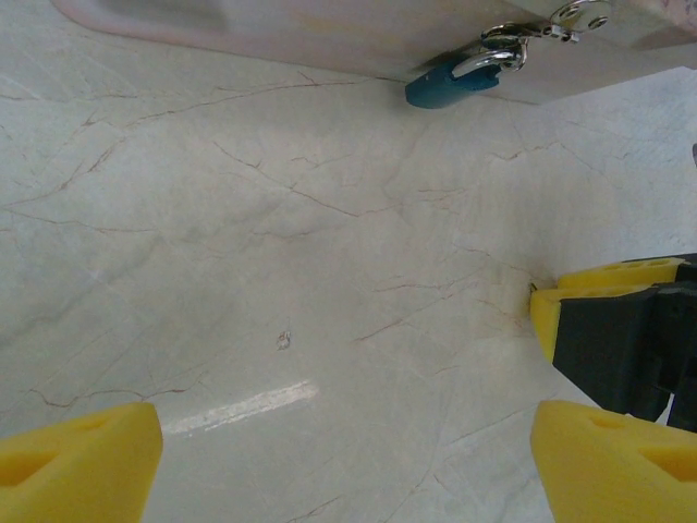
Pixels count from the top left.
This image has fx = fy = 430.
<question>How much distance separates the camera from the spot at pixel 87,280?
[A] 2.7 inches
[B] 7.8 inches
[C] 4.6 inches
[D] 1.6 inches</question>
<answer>C</answer>
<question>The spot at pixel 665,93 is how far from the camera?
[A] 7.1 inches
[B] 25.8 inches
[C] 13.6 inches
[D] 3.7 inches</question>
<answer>C</answer>
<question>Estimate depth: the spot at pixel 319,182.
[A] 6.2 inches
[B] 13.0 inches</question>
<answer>A</answer>
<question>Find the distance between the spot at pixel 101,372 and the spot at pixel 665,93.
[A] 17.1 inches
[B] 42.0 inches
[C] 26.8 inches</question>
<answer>A</answer>
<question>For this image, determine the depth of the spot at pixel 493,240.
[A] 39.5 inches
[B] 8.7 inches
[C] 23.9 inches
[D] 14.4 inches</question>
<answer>B</answer>
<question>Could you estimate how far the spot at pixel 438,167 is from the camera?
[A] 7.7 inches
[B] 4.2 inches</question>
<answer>A</answer>
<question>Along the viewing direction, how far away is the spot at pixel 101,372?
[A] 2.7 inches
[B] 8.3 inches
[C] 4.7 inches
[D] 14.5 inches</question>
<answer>C</answer>
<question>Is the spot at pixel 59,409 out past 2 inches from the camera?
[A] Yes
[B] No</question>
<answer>A</answer>
